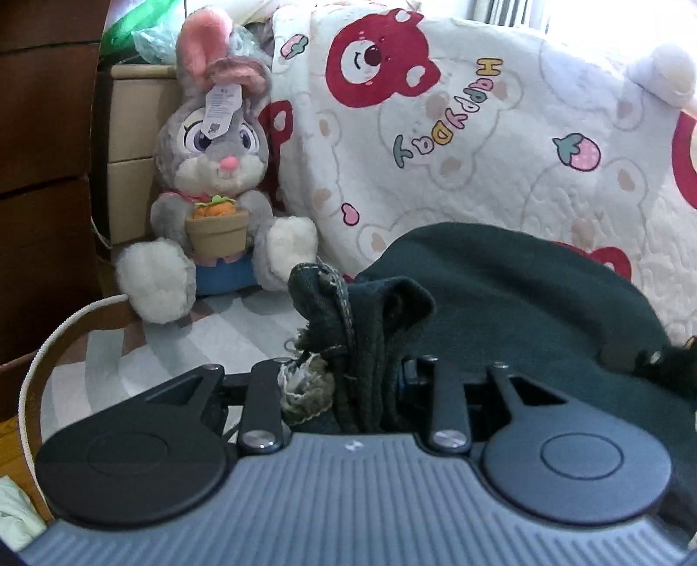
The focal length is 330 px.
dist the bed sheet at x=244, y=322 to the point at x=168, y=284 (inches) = 5.3
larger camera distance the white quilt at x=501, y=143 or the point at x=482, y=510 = white quilt at x=501, y=143
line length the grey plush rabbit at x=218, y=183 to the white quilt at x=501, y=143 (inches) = 15.7
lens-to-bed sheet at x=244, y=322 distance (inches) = 18.7
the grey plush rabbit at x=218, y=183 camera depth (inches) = 16.2
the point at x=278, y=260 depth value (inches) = 19.0
